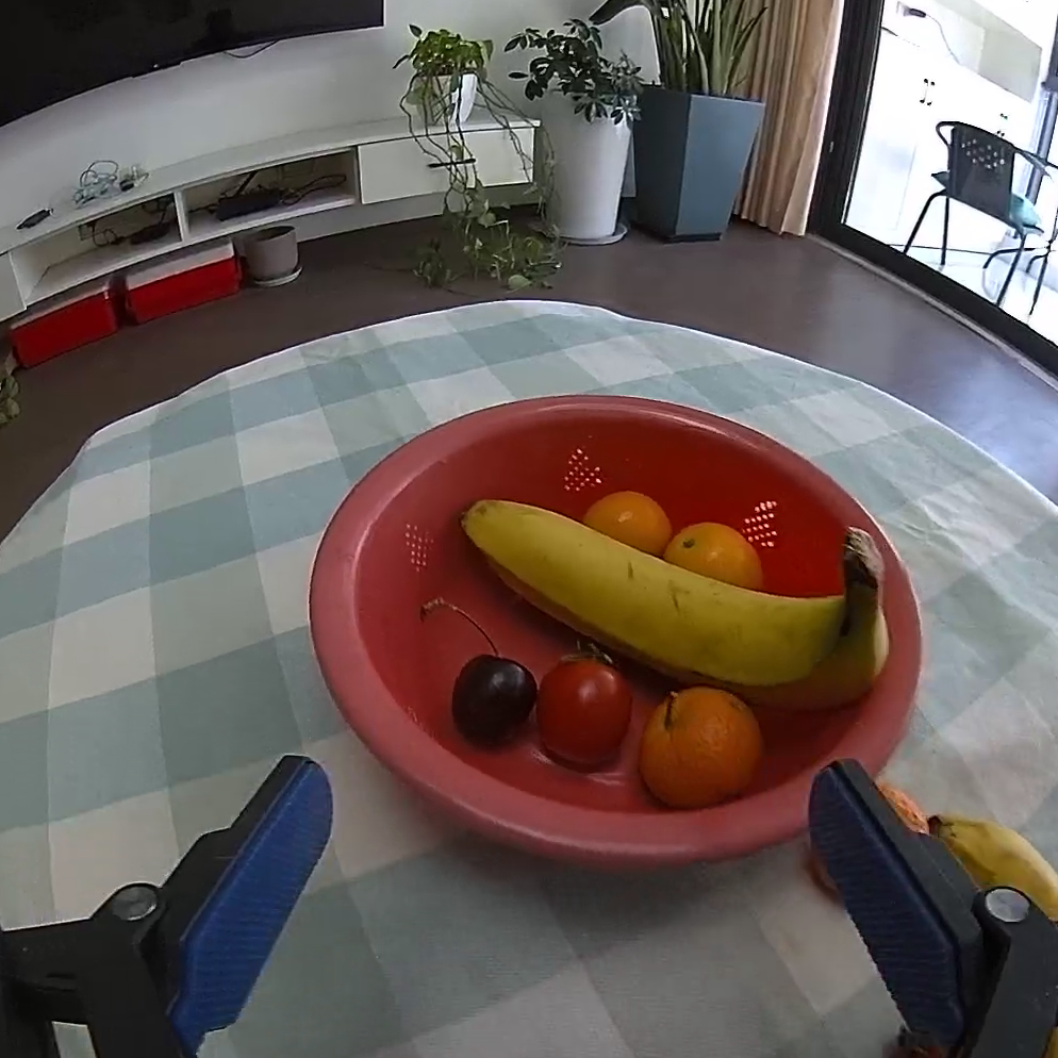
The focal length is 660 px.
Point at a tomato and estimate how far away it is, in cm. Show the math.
Pixel: (584, 710)
Endpoints: (569, 767), (596, 659)
Apparent size = √((596 - 569)² + (767 - 659)²) = 111 px
True size ≈ 3.6 cm
Depth = focal length × true size / apparent size = 660 × 3.6 / 111 = 21.4 cm
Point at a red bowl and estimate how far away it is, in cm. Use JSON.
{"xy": [377, 588], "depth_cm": 20.9}
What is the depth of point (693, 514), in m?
0.273
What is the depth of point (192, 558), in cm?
27.0
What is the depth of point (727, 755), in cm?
18.6
